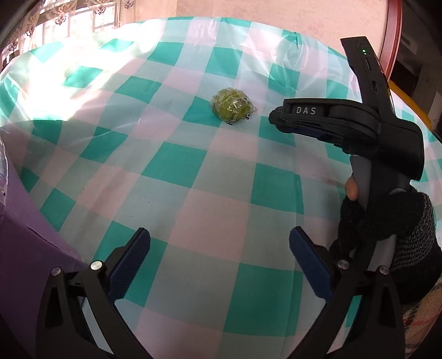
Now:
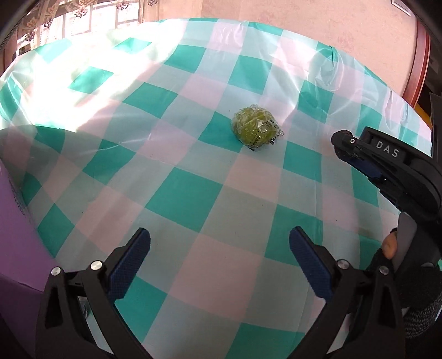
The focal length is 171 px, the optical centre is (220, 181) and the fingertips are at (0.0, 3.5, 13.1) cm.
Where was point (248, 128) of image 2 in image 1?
[225, 105]
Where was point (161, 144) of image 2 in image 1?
[150, 126]
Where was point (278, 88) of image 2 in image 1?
[249, 72]
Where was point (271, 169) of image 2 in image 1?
[248, 138]
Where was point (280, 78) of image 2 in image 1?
[250, 63]
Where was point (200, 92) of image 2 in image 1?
[181, 81]
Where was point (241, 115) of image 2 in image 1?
[218, 96]
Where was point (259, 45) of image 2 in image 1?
[231, 37]
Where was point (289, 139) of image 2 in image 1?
[263, 114]
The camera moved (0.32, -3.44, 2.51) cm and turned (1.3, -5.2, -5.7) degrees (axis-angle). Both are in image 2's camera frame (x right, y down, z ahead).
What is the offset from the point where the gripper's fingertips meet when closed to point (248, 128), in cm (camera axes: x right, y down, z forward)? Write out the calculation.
Same point in image 1: (225, 105)
Lens distortion: too large to triangulate
Depth by eye ≈ 20.1 cm
Right of the camera ≈ 3.4 cm
Down from the camera ≈ -6.5 cm
From the fingertips = (right, down, depth) - fingertips = (3.4, -6.5, 20.1) - (0.0, 3.5, 13.1) = (3.4, -10.0, 7.0) cm
Would the fingertips close on that exact spot? no
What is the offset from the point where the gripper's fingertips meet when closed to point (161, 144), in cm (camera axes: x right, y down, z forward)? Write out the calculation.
Same point in image 1: (150, 126)
Lens distortion: too large to triangulate
Depth by eye ≈ 19.7 cm
Right of the camera ≈ -7.3 cm
Down from the camera ≈ -4.5 cm
From the fingertips = (right, down, depth) - fingertips = (-7.3, -4.5, 19.7) - (0.0, 3.5, 13.1) = (-7.3, -8.0, 6.6) cm
Would the fingertips close on that exact spot? no
